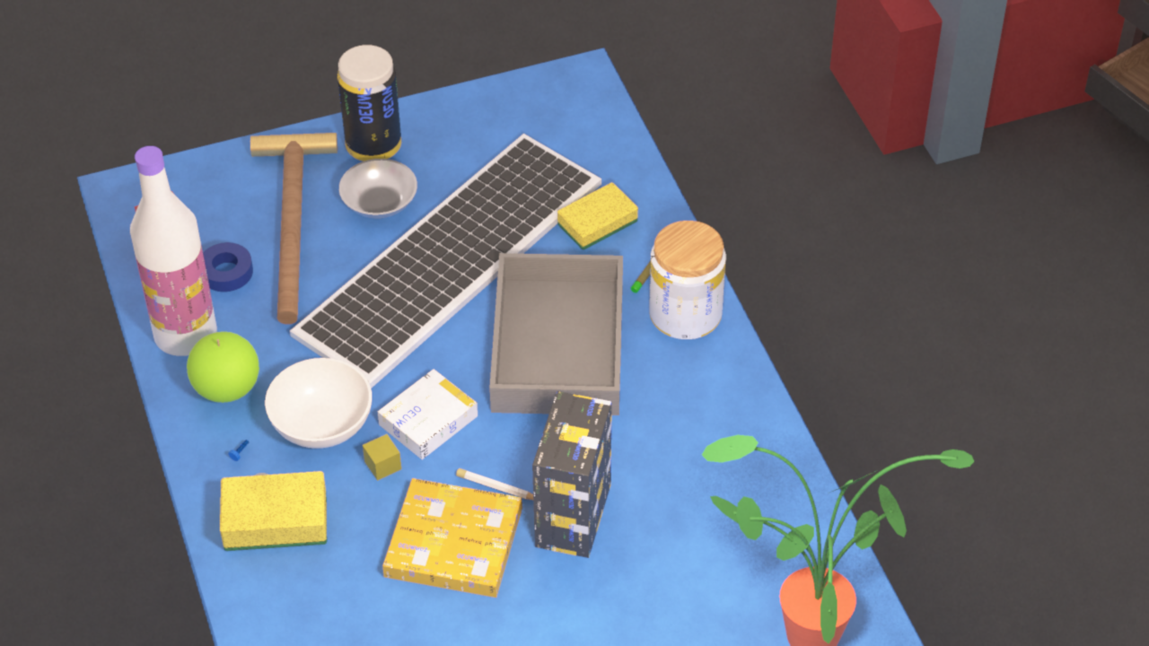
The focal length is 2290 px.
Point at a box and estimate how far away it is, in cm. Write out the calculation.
Pixel: (572, 474)
Opposite edges: (556, 551), (587, 396)
Apparent size = sqrt((587 - 556)**2 + (551 - 396)**2) = 158 px
Real size ~ 18.3 cm
Depth = focal length * real size / apparent size = 2290 * 18.3 / 158 = 265.2 cm
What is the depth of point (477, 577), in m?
2.50
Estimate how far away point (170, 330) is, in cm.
270.3
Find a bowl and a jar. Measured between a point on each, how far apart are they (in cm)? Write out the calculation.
Bowl: at (378, 187), depth ~ 291.2 cm
Jar: at (687, 280), depth ~ 266.6 cm
Gap in the image plane ~ 40.0 cm
Depth gap = 291.2 - 266.6 = 24.6 cm
Straight-line distance = sqrt(gap in the image plane**2 + depth gap**2) = sqrt(40.0**2 + 24.6**2) = 47.0 cm
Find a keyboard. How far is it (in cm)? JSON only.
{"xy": [444, 259], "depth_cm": 281.3}
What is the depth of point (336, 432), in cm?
265.5
